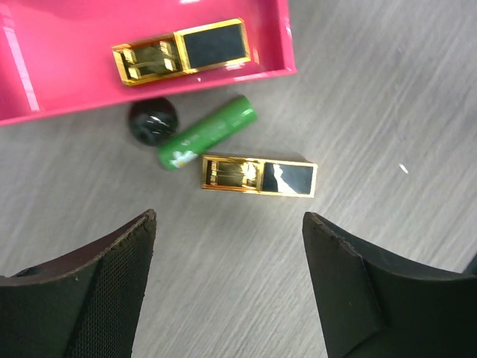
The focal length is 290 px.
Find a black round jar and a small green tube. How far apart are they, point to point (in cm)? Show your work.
Black round jar: pixel (153, 121), depth ≈ 16.8 cm
Small green tube: pixel (209, 131), depth ≈ 18.7 cm
Gap across the image ≈ 3.0 cm
Depth gap = 18.7 - 16.8 = 1.9 cm
Straight-line distance = √(gap across the image² + depth gap²) = √(3.0² + 1.9²) = 3.6 cm
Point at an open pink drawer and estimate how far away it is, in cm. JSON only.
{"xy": [45, 82], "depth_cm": 18.8}
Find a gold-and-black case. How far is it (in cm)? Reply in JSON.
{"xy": [259, 176], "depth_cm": 19.1}
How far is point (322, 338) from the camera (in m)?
0.239
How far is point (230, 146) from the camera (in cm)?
20.6
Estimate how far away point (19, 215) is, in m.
0.201
